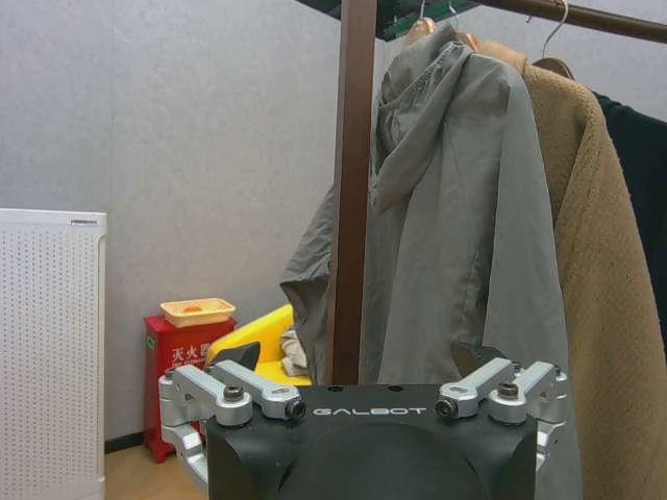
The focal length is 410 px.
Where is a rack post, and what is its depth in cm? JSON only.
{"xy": [357, 20], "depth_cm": 49.9}
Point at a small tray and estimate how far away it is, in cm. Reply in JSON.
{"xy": [204, 311], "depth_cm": 175.9}
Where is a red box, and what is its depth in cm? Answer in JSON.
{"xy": [172, 346], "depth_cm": 168.0}
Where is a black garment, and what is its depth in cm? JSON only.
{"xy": [638, 134], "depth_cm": 44.1}
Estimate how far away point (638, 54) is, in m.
1.543
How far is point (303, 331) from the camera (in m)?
0.713
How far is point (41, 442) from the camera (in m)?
1.266
